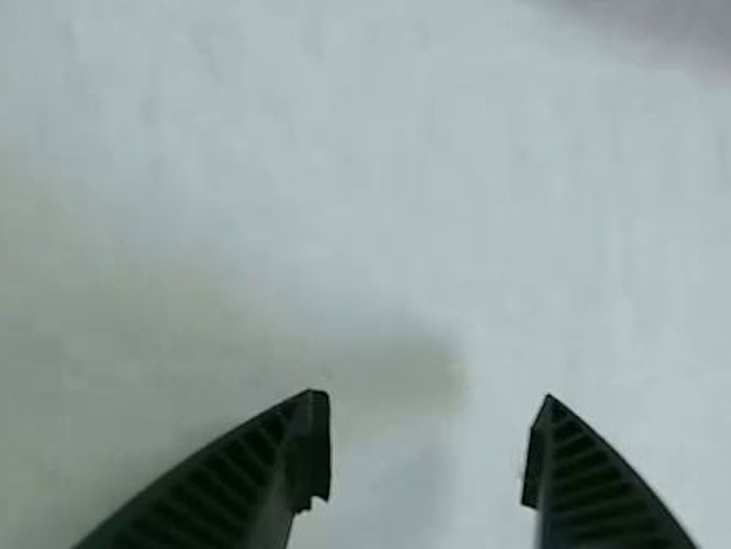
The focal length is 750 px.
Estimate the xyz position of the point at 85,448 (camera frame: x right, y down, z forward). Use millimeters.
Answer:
(-50, 31, 134)

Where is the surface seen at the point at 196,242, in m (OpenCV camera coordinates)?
(-0.031, -0.006, 0.139)

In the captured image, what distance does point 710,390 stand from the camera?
0.151 m

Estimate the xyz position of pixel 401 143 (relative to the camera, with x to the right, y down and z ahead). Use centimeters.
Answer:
(0.7, -2.5, 14.6)

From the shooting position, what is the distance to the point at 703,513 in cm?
14.9

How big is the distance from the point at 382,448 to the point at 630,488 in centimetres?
5.2

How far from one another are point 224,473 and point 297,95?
0.073 metres

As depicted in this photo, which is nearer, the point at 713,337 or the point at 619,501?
the point at 619,501

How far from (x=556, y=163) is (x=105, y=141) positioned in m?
0.086

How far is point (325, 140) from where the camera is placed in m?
0.144

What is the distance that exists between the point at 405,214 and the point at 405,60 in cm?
3.0

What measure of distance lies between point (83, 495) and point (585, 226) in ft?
0.355

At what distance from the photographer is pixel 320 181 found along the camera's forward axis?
0.471ft

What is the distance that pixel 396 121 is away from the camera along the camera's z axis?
0.146 m

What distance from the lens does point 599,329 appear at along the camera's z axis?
14.9 centimetres

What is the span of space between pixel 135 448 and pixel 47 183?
50mm

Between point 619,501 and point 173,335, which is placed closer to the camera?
point 619,501

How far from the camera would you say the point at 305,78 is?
14.5 cm

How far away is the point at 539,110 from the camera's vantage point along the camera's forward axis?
0.151m

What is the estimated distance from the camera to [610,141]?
152 millimetres

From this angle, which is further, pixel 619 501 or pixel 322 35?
pixel 322 35
